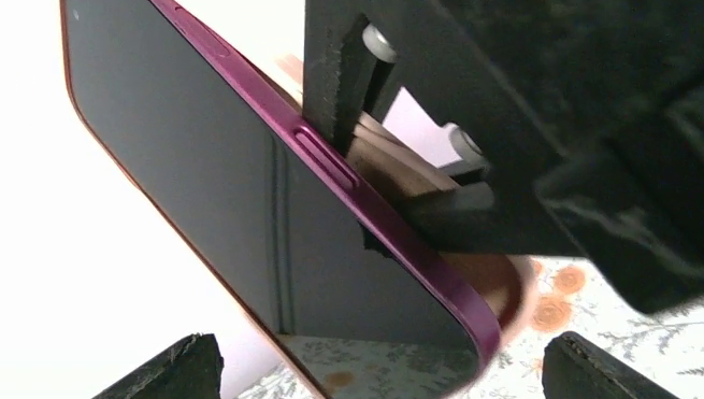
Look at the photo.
**Could you tell me how far apart point (60, 147) and point (417, 325) really are? Reply in plain English.**
A straight line from point (60, 147) to point (417, 325) would be 36.2cm long.

**Could you tell me how far apart point (194, 222) and point (425, 397) really are? Reply in plain English.**
A straight line from point (194, 222) to point (425, 397) would be 8.1cm long.

**Could you tell me how far apart point (262, 146) and point (485, 195) really are? Reply in plain English.**
A straight line from point (262, 146) to point (485, 195) would be 4.8cm long.

